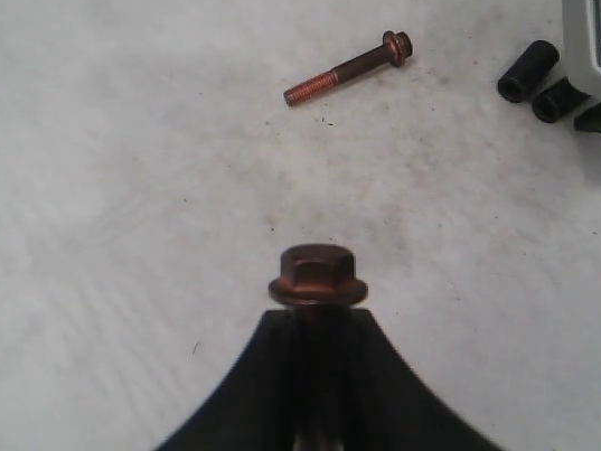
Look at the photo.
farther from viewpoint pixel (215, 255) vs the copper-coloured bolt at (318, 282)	pixel (215, 255)
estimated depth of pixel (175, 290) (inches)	10.1
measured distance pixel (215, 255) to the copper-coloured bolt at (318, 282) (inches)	6.4
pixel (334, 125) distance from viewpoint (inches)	11.1
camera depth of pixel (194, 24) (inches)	11.3
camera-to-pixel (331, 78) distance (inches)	11.1
